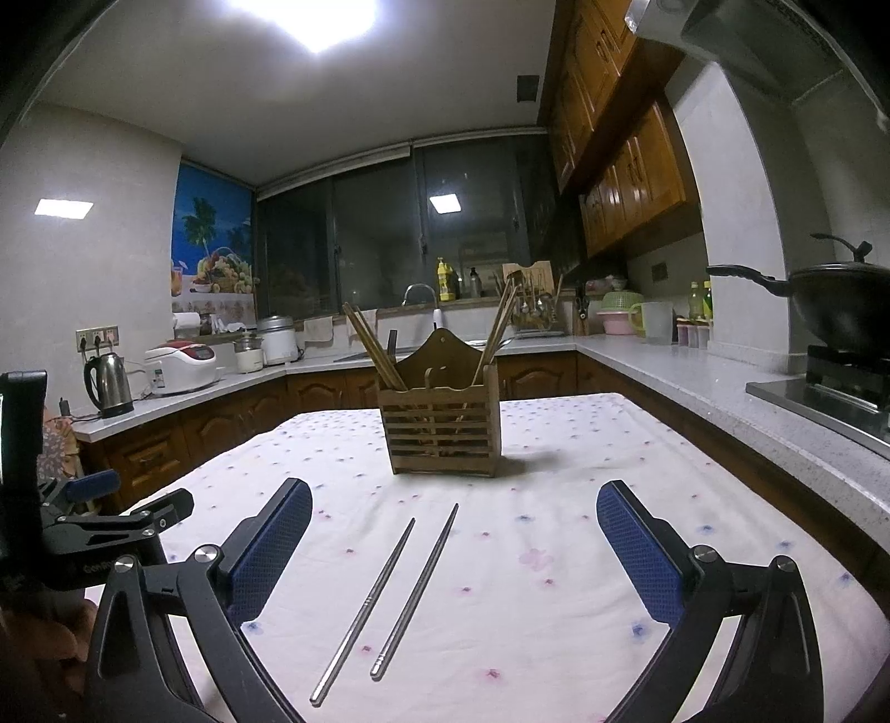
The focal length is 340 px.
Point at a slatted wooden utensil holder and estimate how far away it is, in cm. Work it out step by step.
Pixel: (443, 425)
Opposite edges: (439, 329), (439, 472)
Span in the image = 472 - 329 = 143 px
Real span ≈ 19.1 cm
Distance from the camera = focal length · real span / span in the image = 340 · 19.1 / 143 = 45.4 cm
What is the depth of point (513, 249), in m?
2.044
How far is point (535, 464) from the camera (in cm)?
42.9
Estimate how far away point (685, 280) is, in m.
1.235
